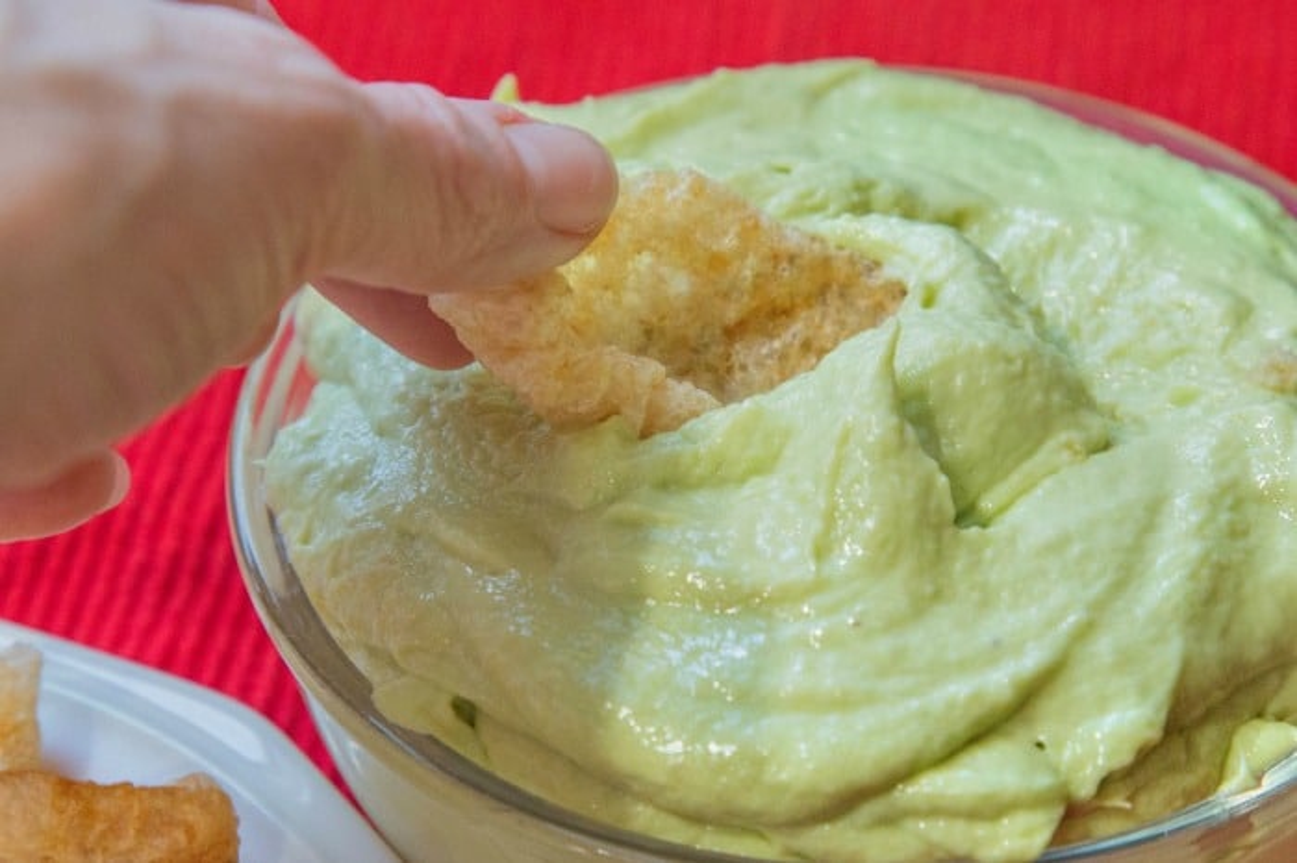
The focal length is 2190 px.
the golden brown crispy chip @ (x=671, y=308) camera depth	278 mm
